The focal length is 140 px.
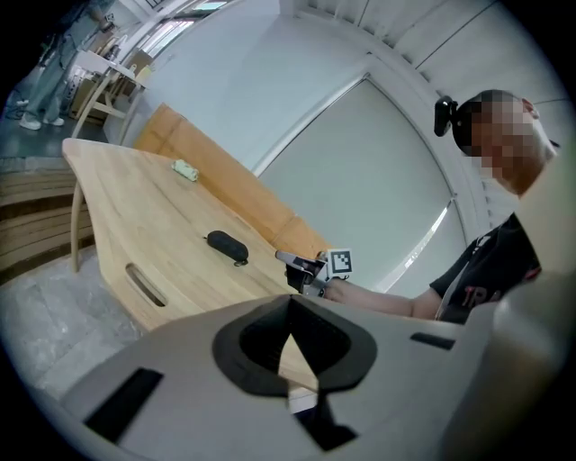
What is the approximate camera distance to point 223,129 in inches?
31.10

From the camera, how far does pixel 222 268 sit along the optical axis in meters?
0.41

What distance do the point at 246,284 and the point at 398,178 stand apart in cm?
148.0

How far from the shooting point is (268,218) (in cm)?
88.8

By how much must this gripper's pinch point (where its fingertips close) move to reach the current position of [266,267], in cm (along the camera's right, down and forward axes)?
(-11.3, 13.1, 51.5)

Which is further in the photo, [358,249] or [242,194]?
[358,249]

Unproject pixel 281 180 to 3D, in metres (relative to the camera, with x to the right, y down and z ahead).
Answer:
(-0.060, -0.385, 1.030)

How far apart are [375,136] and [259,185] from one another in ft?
3.69

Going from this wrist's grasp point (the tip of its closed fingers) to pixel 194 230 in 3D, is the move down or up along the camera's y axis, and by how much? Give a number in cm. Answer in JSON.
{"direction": "up", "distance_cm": 5.0}

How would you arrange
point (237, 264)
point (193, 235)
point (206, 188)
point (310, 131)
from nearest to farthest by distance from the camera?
point (193, 235) → point (237, 264) → point (206, 188) → point (310, 131)

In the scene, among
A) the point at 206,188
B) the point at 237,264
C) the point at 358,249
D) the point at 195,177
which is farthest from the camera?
the point at 358,249

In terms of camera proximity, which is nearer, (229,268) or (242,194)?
(229,268)

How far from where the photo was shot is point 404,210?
42.91 inches

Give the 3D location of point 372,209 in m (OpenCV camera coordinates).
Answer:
(0.740, -0.177, 1.085)

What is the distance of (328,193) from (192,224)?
3.147 ft

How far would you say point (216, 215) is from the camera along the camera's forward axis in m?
0.64

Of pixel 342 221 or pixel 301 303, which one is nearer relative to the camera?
pixel 301 303

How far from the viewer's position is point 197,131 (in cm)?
74.3

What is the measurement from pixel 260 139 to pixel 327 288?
0.95m

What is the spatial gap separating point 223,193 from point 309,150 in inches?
28.69

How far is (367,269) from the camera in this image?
1208 millimetres

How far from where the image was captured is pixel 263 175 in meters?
1.02

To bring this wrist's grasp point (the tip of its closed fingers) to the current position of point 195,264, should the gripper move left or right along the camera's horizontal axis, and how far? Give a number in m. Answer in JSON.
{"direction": "left", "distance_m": 0.273}

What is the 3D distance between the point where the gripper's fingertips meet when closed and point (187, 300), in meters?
0.29

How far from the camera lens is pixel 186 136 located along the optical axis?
738mm

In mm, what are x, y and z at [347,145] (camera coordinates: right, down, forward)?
(495, -705, 977)

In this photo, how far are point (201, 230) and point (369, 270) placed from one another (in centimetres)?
142.5
